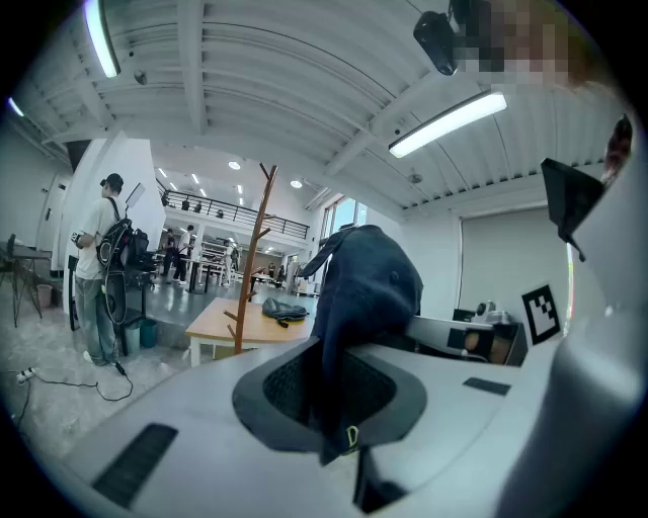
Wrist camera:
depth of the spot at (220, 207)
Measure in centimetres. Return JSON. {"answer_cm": 632.1}
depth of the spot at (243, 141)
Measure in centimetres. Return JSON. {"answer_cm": 162.3}
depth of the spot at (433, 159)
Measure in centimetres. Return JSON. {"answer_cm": 157.1}
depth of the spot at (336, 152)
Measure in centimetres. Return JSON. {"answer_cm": 188.2}
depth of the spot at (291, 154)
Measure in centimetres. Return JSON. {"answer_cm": 192.2}
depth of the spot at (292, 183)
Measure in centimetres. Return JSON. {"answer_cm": 639.2}
